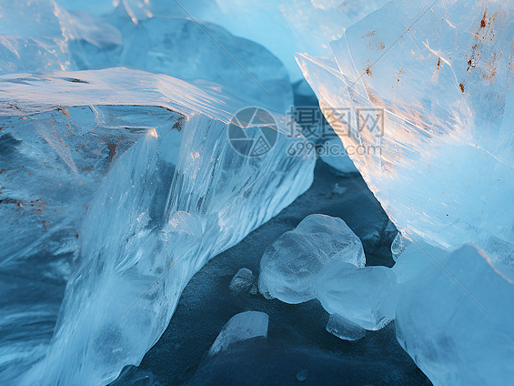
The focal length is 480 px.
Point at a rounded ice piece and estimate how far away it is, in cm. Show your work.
Pixel: (307, 258)
Edge pixels: (259, 289), (349, 228)
Span in pixels = sqrt((349 - 259)^2 + (289 - 228)^2) = 109 px
Real span: about 20.8 cm
Depth = focal length * real span / span in pixels = 480 * 20.8 / 109 = 91.6 cm
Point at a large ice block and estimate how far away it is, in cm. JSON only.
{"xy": [479, 101], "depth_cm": 92.2}
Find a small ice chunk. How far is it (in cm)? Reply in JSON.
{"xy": [485, 327], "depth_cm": 68.7}
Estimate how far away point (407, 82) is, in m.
0.946
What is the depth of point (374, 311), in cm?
82.0
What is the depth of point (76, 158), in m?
0.769
